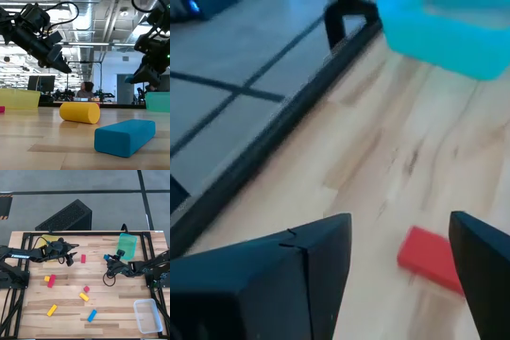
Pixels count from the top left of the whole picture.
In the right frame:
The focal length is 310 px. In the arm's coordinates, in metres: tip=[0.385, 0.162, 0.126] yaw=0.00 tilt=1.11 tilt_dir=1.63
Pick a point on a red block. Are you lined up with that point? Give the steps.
Red block: at (430, 257)
Where the gripper would land, going straight down: (410, 335)
Offset right in the picture ≈ 0.018 m
Offset up in the picture ≈ 0.046 m
Picture right, in the arm's axes = (cos(yaw), sin(yaw)) = (cos(0.00), sin(0.00)) = (1.000, 0.000)
Picture up, in the arm's axes = (-sin(yaw), cos(yaw)) = (0.000, 1.000)
Move = offset right * picture right + offset up * picture up = 0.018 * (1.000, 0.000) + 0.046 * (0.000, 1.000) = (0.018, 0.046) m
Goal = tip + move = (0.385, 0.162) + (0.018, 0.046) = (0.403, 0.208) m
Length of the move = sqrt(0.018^2 + 0.046^2) = 0.049 m
Lined up (within 0.02 m)? 0.049 >= 0.02, so no
